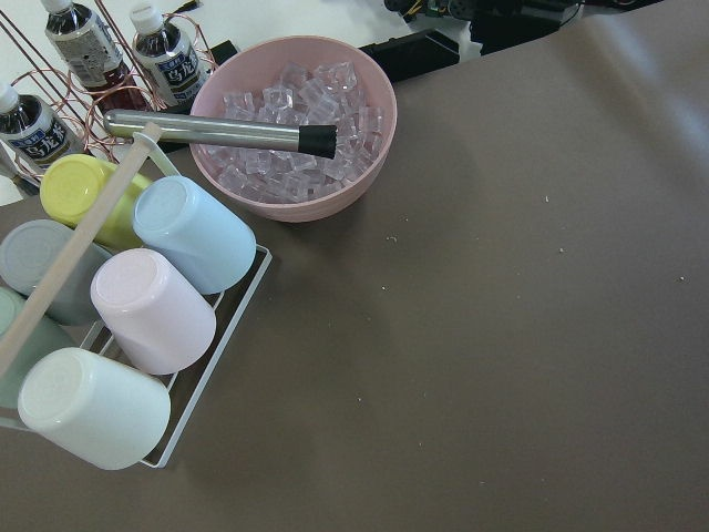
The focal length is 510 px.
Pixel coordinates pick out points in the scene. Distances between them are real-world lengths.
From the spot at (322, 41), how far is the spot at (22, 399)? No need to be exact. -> ~406 millimetres
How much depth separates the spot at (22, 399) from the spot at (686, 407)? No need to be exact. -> ~160 millimetres
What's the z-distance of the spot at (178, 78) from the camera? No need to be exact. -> ~570 millimetres
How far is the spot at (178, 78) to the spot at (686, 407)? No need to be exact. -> ~601 millimetres
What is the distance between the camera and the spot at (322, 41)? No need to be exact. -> ~514 millimetres
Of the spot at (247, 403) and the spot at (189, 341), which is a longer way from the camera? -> the spot at (247, 403)
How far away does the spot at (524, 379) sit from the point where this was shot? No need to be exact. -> ~469 millimetres
